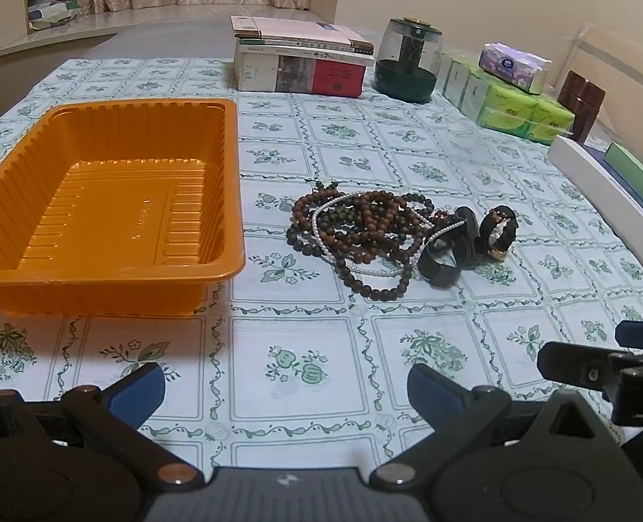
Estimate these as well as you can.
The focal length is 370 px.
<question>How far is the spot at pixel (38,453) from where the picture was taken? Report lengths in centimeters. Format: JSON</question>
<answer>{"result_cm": 4.9}</answer>
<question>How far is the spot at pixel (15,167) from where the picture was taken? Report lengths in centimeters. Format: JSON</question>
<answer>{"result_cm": 22.4}</answer>
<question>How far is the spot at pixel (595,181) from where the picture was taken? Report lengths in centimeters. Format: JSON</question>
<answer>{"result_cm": 49.1}</answer>
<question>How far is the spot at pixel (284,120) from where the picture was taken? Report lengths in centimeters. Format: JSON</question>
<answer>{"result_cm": 48.0}</answer>
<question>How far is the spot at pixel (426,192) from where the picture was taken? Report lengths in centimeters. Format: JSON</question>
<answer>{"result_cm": 41.1}</answer>
